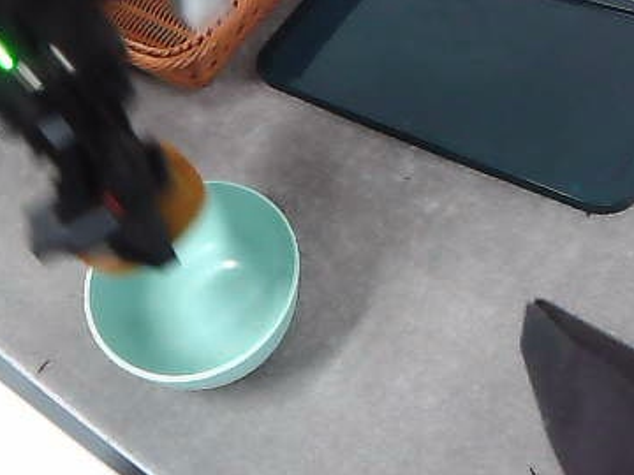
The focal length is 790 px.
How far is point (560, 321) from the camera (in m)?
0.112
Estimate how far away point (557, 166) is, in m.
0.470
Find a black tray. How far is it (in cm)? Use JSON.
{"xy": [555, 87], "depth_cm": 50.7}
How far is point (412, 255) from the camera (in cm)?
46.2
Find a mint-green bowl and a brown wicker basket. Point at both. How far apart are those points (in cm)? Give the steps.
Mint-green bowl: pixel (194, 322), depth ≈ 46.0 cm
Brown wicker basket: pixel (184, 55), depth ≈ 52.3 cm
Gap across the image ≈ 16.2 cm
Depth gap = 52.3 - 46.0 = 6.3 cm
Total distance = √(gap across the image² + depth gap²) = √(16.2² + 6.3²) = 17.4 cm
